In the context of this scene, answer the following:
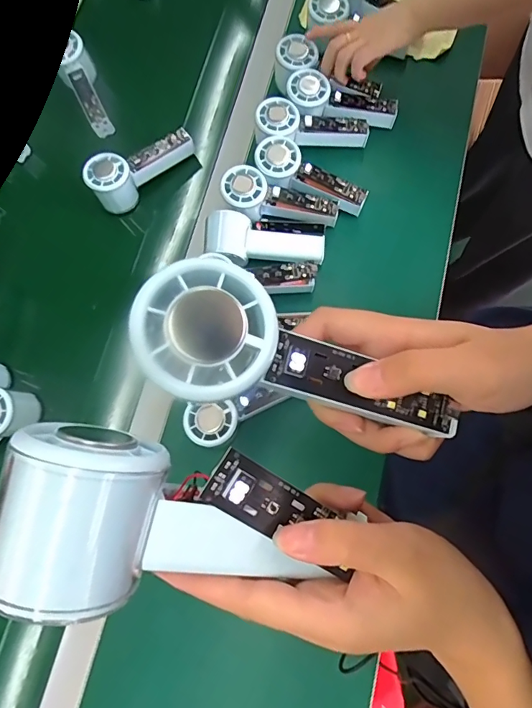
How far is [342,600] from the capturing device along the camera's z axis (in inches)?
7.33

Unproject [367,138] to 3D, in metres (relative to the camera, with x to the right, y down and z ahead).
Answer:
(0.137, -0.288, 0.589)

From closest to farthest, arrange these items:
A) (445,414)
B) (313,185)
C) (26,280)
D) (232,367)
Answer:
(232,367)
(445,414)
(313,185)
(26,280)

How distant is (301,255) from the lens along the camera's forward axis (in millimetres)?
557

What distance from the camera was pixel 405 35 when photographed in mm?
500

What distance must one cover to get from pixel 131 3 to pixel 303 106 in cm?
41.8

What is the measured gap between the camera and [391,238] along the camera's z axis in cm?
58.6

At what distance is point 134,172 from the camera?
0.597m

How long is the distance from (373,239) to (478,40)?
31.8 centimetres

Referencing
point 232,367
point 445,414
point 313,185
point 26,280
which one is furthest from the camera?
point 26,280

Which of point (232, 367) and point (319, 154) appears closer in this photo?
point (232, 367)

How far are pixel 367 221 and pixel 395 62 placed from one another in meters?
0.242

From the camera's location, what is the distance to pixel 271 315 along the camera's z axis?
0.609ft

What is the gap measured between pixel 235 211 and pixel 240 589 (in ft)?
1.470

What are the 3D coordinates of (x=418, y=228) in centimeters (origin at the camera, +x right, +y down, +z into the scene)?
(20.4, -16.6, 58.4)

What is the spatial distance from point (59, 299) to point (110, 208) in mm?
204

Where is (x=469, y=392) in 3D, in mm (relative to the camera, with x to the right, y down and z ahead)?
(86, 16, 187)

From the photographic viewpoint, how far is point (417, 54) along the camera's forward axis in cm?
62.2

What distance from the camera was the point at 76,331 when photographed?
30.12 inches

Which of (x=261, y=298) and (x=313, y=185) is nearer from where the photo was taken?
(x=261, y=298)

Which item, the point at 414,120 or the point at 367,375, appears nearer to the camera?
the point at 367,375

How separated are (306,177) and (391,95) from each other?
188 millimetres

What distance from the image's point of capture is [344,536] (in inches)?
7.24
